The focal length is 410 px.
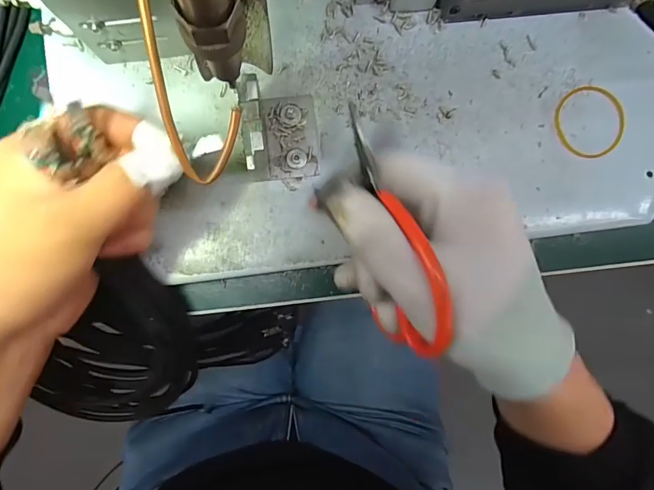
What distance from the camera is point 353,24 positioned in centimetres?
26.1

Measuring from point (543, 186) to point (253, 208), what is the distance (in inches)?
7.25

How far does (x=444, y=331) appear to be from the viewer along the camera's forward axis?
16.9 centimetres

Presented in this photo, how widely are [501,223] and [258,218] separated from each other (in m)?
0.139

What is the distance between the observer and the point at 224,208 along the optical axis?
9.90 inches

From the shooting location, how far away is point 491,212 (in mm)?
174

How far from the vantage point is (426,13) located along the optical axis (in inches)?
10.37

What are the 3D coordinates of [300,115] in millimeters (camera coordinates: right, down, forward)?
(-16, -79, 253)

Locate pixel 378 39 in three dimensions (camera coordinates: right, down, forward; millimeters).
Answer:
(32, -130, 262)

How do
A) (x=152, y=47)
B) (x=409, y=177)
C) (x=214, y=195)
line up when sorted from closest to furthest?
(x=152, y=47) < (x=409, y=177) < (x=214, y=195)

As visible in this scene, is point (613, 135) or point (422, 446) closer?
point (613, 135)

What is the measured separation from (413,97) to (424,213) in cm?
11.4

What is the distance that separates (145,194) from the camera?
17.9 cm

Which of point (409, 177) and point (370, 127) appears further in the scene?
point (370, 127)

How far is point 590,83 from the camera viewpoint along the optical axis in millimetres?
272

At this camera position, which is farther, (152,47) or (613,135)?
(613,135)

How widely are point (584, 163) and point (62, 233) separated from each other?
11.59 inches

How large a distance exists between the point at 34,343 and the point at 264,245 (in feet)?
0.406

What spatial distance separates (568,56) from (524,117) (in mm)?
52

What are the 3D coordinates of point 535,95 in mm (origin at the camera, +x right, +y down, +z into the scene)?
(134, -97, 268)

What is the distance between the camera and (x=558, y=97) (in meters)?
0.269

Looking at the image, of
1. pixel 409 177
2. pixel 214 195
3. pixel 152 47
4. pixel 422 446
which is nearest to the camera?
pixel 152 47

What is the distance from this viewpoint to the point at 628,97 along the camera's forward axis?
0.271 meters
